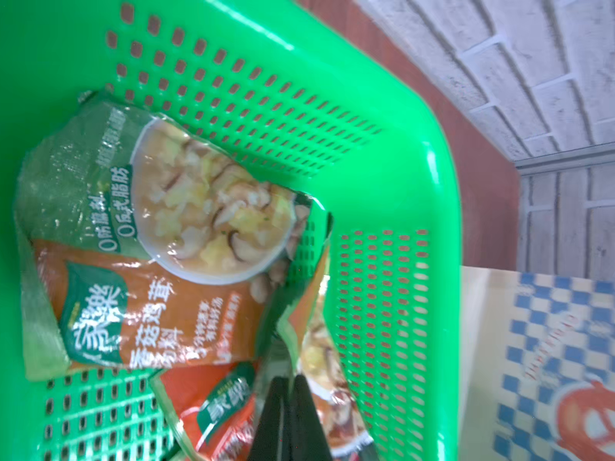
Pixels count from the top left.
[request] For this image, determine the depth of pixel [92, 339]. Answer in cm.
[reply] Close to 9.9 centimeters.
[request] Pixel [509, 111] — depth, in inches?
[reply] Somewhere near 17.6 inches.
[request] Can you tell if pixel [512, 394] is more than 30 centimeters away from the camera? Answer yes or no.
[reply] No
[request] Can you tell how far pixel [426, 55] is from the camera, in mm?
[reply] 350 millimeters, roughly.
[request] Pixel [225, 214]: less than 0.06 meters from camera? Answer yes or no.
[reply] No
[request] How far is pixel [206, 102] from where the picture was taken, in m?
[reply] It's about 0.117 meters away.
